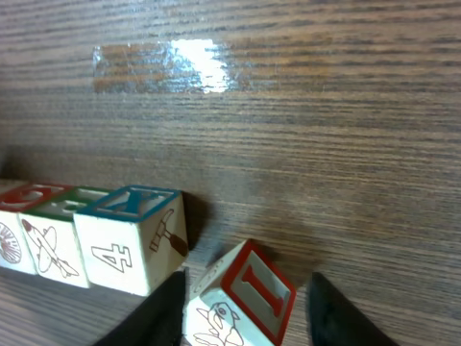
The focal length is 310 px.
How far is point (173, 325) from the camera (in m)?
0.078
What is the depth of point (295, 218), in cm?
11.3
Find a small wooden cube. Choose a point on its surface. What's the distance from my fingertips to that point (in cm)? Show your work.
Where the fingertips would meet: at (247, 286), depth ≈ 9.5 cm
Small wooden cube: at (130, 226), depth ≈ 10.3 cm
Ahead = object depth - fingertip depth = 10.3 - 9.5 = 0.8 cm
Right of the fingertips ≈ -3.9 cm
Down from the fingertips ≈ -1.7 cm
Total distance = sqrt(ahead^2 + right^2 + down^2) = sqrt(0.8^2 + (-3.9)^2 + (-1.7)^2) = 4.3 cm
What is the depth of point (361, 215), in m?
0.104
